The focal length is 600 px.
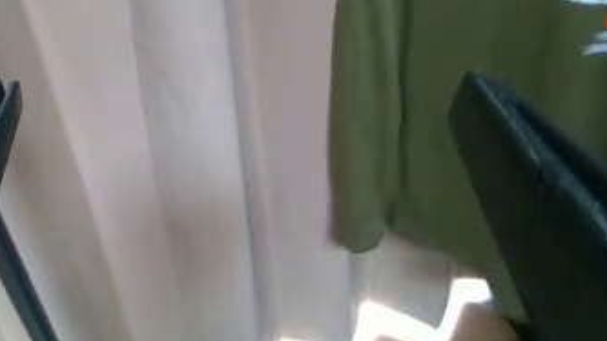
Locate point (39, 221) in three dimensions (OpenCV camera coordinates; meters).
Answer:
(-0.311, 0.062, 0.670)

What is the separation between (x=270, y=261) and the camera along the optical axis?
0.90 meters

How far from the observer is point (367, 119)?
66.3 centimetres

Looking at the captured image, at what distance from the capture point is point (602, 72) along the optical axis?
0.54 m

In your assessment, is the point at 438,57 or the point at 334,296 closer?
the point at 438,57

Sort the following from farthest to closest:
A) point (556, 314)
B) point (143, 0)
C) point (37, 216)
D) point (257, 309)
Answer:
point (257, 309) → point (37, 216) → point (143, 0) → point (556, 314)

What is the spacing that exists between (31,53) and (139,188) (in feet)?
0.74

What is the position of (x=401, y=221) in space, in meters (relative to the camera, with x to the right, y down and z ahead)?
(0.114, 0.059, 0.757)

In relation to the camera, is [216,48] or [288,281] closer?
[216,48]

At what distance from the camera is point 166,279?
857 mm

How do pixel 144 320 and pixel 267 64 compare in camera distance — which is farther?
pixel 144 320

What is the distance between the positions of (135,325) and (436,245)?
18.77 inches

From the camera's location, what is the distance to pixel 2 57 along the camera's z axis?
53.6cm

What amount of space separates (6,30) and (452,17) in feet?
1.38

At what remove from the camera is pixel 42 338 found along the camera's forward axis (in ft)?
1.71

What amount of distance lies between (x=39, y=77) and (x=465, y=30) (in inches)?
16.69

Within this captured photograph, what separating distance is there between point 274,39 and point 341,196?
0.704 ft

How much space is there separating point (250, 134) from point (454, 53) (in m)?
0.25

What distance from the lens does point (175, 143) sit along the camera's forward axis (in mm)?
627

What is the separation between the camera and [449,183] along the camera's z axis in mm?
708

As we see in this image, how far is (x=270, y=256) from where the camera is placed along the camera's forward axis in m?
0.89

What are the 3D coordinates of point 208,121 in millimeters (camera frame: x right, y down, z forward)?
(-95, -50, 592)

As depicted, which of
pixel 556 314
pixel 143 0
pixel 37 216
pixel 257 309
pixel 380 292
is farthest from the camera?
pixel 380 292
